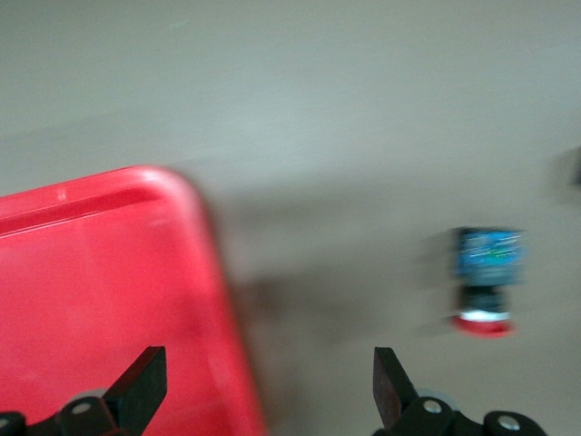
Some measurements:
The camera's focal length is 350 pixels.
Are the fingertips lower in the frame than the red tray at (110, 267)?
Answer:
yes
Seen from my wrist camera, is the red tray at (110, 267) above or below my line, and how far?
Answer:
up 20 millimeters
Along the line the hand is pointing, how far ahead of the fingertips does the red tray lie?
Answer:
97 millimeters
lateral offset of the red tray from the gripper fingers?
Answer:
left 125 millimeters
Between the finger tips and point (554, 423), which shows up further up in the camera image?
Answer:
the finger tips
